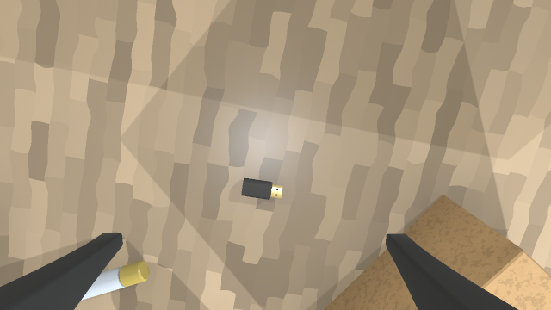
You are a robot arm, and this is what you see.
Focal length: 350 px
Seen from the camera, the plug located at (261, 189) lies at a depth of 8.6in.
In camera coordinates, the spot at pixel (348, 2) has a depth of 8.0in.
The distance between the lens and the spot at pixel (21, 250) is 9.3in.
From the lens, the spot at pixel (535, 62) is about 8.2in away.
